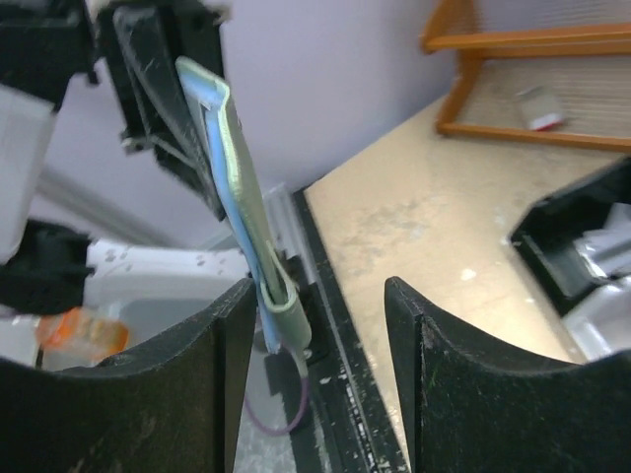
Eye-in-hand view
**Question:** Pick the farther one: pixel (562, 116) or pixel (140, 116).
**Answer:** pixel (562, 116)

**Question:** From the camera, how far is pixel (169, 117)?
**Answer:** 22.6cm

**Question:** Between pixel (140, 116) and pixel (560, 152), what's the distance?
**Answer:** 54.4cm

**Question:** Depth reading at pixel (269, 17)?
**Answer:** 57.8cm

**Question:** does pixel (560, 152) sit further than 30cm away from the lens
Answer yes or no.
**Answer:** yes

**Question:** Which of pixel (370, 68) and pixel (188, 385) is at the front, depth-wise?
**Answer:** pixel (188, 385)

